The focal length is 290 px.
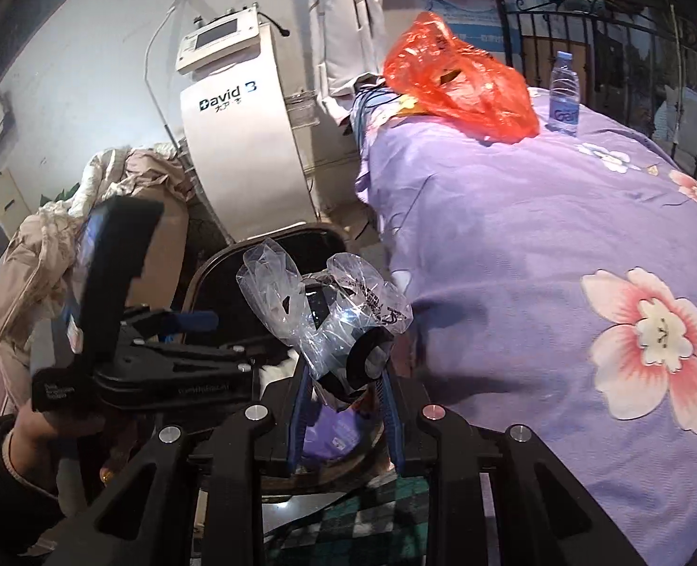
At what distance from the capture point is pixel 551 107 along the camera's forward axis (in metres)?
0.414

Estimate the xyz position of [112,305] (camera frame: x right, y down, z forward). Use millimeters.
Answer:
(-108, 10, 101)

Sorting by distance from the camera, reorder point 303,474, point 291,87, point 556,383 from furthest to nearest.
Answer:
1. point 291,87
2. point 303,474
3. point 556,383

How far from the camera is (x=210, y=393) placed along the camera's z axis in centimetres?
12.5

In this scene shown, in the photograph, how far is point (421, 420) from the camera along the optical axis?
0.076m

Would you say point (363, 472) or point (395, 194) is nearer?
point (363, 472)

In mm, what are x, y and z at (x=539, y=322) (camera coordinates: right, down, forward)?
(124, 25, 158)

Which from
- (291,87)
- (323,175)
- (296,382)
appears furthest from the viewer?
(323,175)

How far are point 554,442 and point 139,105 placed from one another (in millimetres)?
1524

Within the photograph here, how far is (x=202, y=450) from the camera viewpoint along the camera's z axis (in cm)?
6.4

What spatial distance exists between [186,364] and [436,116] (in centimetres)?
52.0

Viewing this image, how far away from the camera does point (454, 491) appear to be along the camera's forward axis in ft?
0.165

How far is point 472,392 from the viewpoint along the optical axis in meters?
0.178

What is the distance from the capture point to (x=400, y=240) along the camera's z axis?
354 mm

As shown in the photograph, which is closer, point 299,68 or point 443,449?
point 443,449

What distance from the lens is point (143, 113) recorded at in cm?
87.8

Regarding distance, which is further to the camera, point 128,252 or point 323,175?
point 323,175

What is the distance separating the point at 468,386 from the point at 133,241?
0.714ft

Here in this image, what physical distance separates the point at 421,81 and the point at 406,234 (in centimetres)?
30.8

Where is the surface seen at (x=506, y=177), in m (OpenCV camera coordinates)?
(0.177, -0.119, 0.278)

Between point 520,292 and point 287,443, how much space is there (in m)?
0.178

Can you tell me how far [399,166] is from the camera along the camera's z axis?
39.0cm

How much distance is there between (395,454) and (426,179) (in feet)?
1.050
